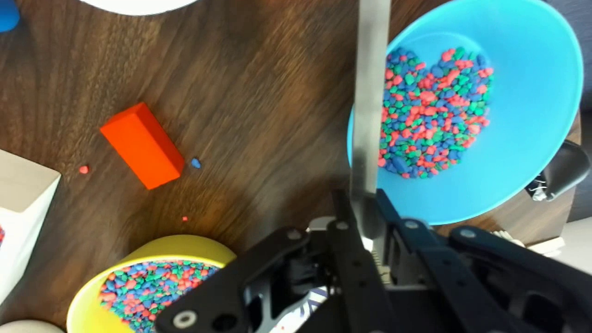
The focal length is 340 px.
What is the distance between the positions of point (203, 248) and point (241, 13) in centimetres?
18.8

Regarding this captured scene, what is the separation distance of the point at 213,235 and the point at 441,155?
23.0 cm

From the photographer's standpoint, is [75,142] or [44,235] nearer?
[75,142]

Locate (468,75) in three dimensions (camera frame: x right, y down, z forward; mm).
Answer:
(145, -80, 288)

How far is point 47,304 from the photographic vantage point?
0.349 m

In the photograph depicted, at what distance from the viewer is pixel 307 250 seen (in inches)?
4.66

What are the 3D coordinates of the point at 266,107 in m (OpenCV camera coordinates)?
(-0.027, -0.053, 0.290)

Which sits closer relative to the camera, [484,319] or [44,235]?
[484,319]

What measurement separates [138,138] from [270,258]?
0.609ft

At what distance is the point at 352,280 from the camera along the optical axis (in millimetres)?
91

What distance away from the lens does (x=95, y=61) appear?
0.249 m

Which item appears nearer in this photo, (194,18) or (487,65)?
(194,18)

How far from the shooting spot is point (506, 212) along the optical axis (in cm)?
37.9

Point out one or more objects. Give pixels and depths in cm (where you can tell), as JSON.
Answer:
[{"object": "handle", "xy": [369, 93]}, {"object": "red block", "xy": [143, 145], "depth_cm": 25.2}, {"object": "yellow bowl", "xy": [180, 247], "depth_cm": 27.3}]

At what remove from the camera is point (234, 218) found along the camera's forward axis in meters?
0.331

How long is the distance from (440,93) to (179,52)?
0.707 feet

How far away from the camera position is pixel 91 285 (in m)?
0.261

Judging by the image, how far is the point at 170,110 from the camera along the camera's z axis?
0.273 metres
